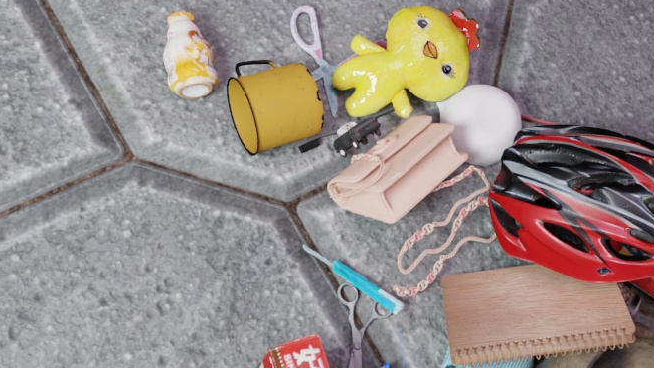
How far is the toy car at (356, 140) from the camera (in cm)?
116.5
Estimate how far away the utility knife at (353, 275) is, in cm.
113.0
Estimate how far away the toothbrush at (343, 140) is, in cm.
121.5
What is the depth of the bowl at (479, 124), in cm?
123.6
